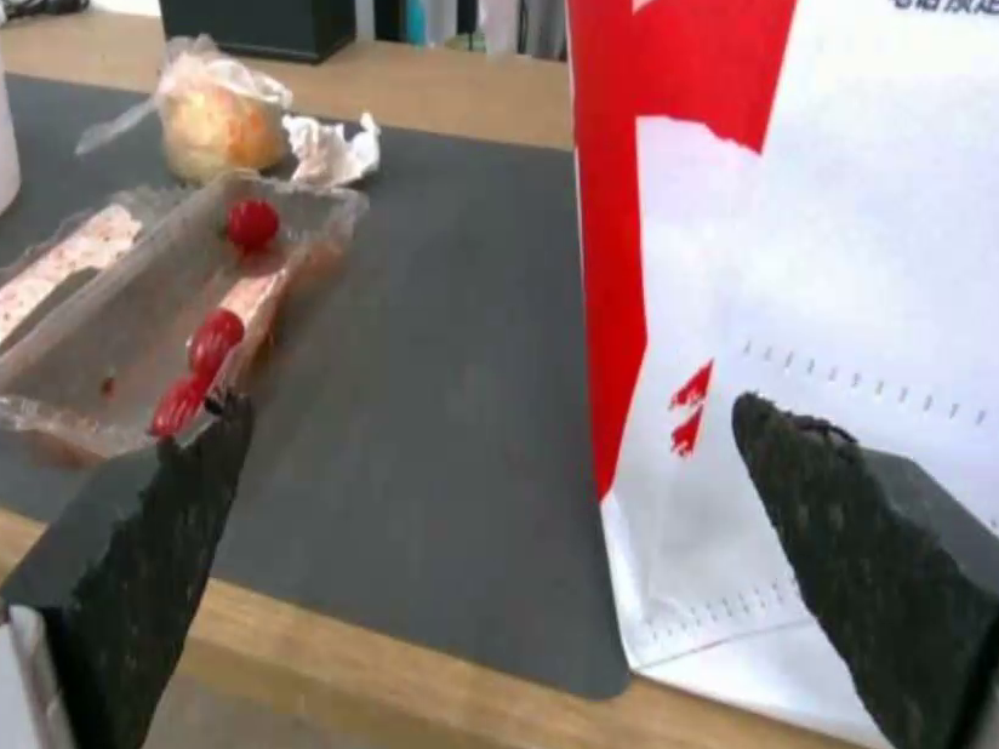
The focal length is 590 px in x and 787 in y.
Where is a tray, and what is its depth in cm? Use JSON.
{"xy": [85, 378], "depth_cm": 29.2}
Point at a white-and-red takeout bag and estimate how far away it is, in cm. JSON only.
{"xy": [805, 144], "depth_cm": 13.3}
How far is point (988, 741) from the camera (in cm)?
7.3
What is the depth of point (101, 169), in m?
0.458
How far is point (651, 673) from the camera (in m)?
0.200
